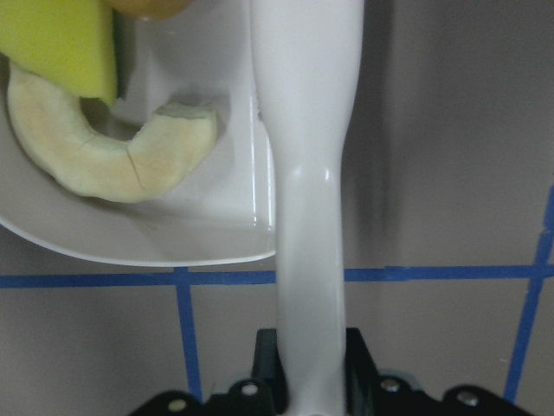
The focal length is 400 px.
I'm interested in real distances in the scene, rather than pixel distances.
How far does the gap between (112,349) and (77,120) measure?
6.83 inches

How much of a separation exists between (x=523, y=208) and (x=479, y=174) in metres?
0.037

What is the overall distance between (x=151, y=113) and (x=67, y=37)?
0.057 meters

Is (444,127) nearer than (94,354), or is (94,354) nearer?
(444,127)

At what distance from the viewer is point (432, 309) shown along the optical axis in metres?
0.276

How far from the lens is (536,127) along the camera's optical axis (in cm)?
23.1

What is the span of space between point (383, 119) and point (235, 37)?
9.5 centimetres

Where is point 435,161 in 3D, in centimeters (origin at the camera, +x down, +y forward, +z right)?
(-2.6, 23.9, 9.2)

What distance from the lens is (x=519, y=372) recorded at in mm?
292

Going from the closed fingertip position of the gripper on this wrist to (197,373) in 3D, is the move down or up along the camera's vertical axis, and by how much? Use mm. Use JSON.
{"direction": "down", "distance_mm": 66}

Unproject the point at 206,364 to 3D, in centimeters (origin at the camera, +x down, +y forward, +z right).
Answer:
(11.8, 29.8, -5.6)

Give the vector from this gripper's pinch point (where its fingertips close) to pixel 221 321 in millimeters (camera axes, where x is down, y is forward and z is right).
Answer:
(22, 124, -54)

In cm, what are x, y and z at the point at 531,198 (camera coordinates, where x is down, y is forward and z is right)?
(-0.4, 24.6, 15.4)

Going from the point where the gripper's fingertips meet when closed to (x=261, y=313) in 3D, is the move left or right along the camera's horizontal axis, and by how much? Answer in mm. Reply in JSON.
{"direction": "left", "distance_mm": 25}

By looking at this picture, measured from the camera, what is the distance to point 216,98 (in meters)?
0.229

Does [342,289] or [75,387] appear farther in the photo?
[75,387]

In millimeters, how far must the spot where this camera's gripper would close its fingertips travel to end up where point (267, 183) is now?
114

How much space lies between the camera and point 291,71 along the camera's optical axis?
0.453 feet

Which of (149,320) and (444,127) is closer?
(444,127)

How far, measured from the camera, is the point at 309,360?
0.135m

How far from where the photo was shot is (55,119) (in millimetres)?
208

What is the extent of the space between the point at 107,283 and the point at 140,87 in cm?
13.5

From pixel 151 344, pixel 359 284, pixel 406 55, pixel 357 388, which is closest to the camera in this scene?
pixel 357 388

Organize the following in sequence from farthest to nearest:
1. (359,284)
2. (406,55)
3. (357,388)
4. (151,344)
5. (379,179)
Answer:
(151,344) > (359,284) > (379,179) > (406,55) > (357,388)

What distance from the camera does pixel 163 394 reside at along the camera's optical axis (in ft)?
0.345

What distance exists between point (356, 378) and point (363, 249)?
0.141m

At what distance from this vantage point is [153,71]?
22.5 cm
